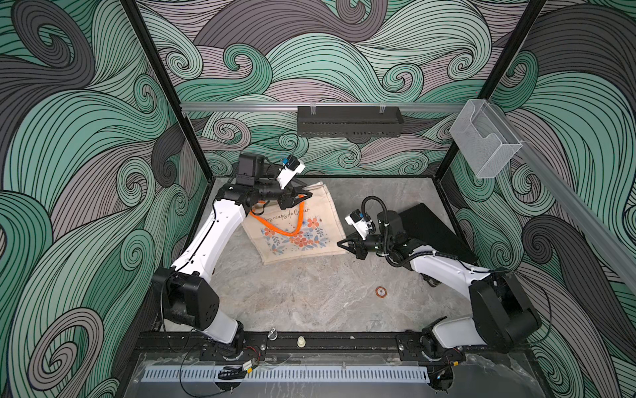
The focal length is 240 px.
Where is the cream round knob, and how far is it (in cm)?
(301, 342), 72.6 cm
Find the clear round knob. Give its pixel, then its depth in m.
(273, 335), 0.751 m
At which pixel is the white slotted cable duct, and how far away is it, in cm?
(246, 373), 70.8 cm
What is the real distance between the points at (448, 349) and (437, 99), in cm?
87.1
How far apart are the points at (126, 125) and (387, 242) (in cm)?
84.7
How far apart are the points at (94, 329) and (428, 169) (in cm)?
142.2
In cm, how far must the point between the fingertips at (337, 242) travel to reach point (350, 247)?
5.0
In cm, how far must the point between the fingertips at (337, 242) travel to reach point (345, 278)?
16.7
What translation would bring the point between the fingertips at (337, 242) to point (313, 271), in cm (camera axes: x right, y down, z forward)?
-8.4, 12.7, 9.2
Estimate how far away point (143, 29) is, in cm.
76.3
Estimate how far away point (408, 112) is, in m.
1.02
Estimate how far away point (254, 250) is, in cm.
92.4
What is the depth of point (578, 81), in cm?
61.5
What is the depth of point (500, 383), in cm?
69.3
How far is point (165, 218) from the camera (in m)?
0.92
